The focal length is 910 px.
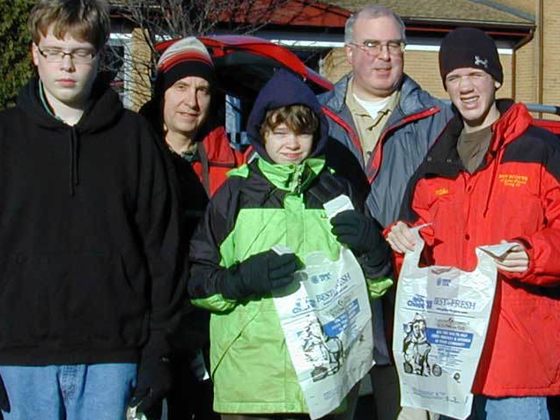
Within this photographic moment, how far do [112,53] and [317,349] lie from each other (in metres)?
13.8

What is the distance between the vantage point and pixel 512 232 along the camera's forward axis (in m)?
3.10

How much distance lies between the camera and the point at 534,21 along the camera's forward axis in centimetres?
2132

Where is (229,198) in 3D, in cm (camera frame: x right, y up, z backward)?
(-18, 4, -325)

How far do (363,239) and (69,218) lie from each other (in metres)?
0.99

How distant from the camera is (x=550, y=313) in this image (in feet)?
10.3

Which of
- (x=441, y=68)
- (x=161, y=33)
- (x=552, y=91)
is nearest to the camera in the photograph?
(x=441, y=68)

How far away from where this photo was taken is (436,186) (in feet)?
11.1

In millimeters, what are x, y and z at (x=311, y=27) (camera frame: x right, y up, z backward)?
(680, 3966, -19722)

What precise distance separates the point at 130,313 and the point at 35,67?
0.85m

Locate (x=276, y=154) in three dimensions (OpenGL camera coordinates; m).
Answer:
(-0.01, 0.20, -3.28)

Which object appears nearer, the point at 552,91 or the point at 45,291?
the point at 45,291

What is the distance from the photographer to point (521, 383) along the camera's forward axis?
311 cm

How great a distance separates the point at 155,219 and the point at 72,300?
0.37 metres

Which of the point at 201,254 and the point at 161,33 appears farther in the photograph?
the point at 161,33

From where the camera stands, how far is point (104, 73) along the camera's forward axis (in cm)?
353

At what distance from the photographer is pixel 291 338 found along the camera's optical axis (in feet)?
10.2

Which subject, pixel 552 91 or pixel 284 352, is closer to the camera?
pixel 284 352

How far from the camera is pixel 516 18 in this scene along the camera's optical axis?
21240 mm

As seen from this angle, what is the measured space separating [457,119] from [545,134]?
14.2 inches

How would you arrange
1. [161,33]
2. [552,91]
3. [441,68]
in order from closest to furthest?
[441,68], [161,33], [552,91]

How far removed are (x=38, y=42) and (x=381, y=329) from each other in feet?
6.00

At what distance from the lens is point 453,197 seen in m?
3.29
